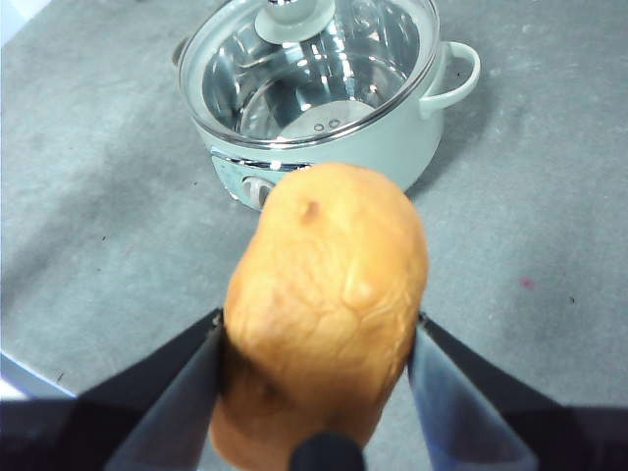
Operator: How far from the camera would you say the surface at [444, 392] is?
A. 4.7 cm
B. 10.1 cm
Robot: B
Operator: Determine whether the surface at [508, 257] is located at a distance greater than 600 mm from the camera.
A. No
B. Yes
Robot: A
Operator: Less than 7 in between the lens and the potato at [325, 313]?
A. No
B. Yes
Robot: B
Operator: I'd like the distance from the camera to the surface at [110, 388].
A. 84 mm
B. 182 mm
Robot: A
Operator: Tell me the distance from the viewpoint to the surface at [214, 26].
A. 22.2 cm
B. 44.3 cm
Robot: B
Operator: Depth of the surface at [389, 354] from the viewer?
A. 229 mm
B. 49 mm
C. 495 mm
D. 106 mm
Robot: D
